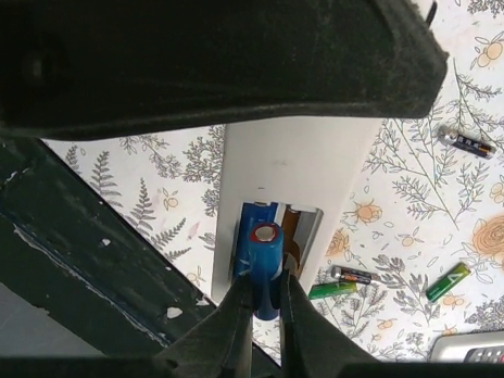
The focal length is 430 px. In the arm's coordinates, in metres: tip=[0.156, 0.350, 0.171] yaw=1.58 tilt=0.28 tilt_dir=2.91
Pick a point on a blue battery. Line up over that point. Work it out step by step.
Blue battery: at (265, 240)
Going straight down, the gripper lands at: (268, 283)
Offset right in the picture ≈ -0.002 m
Offset up in the picture ≈ 0.028 m
Picture right, in the arm's axes = (cos(yaw), sin(yaw)) = (cos(1.58), sin(1.58)) = (-0.009, 1.000)
Picture up, in the arm's axes = (-sin(yaw), cos(yaw)) = (-1.000, -0.009)
Move = offset right × picture right + offset up × picture up = -0.002 × (-0.009, 1.000) + 0.028 × (-1.000, -0.009) = (-0.028, -0.002) m
Goal = tip + move = (0.156, 0.350) + (-0.028, -0.002) = (0.128, 0.348) m
Distance to move = √((-0.028)² + (-0.002)²) = 0.028 m
Already lined up (within 0.02 m)? 0.028 ≥ 0.02, so no
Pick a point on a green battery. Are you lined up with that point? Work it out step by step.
Green battery: at (461, 272)
Going straight down, the gripper lands at: (268, 283)
Offset right in the picture ≈ 0.172 m
Offset up in the picture ≈ -0.135 m, after correcting for the viewing angle (in raw pixels, the point is above the landing spot)
Picture right, in the arm's axes = (cos(yaw), sin(yaw)) = (cos(1.58), sin(1.58)) = (-0.009, 1.000)
Picture up, in the arm's axes = (-sin(yaw), cos(yaw)) = (-1.000, -0.009)
Move = offset right × picture right + offset up × picture up = 0.172 × (-0.009, 1.000) + (-0.135) × (-1.000, -0.009) = (0.133, 0.173) m
Goal = tip + move = (0.156, 0.350) + (0.133, 0.173) = (0.289, 0.523) m
Distance to move = √(0.133² + 0.173²) = 0.218 m
Lined up (within 0.02 m)? 0.218 ≥ 0.02, so no
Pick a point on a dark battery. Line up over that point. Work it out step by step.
Dark battery: at (480, 148)
Going straight down, the gripper lands at: (268, 283)
Offset right in the picture ≈ 0.154 m
Offset up in the picture ≈ -0.018 m, after correcting for the viewing angle (in raw pixels, the point is above the landing spot)
Picture right, in the arm's axes = (cos(yaw), sin(yaw)) = (cos(1.58), sin(1.58)) = (-0.009, 1.000)
Picture up, in the arm's axes = (-sin(yaw), cos(yaw)) = (-1.000, -0.009)
Move = offset right × picture right + offset up × picture up = 0.154 × (-0.009, 1.000) + (-0.018) × (-1.000, -0.009) = (0.017, 0.154) m
Goal = tip + move = (0.156, 0.350) + (0.017, 0.154) = (0.173, 0.504) m
Distance to move = √(0.017² + 0.154²) = 0.155 m
Already lined up (within 0.02 m)? 0.155 ≥ 0.02, so no
